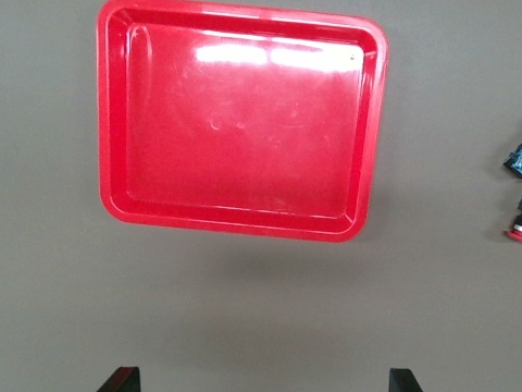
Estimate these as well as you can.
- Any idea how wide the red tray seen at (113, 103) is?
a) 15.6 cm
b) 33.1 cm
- b) 33.1 cm
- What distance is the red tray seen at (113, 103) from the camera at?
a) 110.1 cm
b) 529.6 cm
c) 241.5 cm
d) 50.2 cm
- d) 50.2 cm
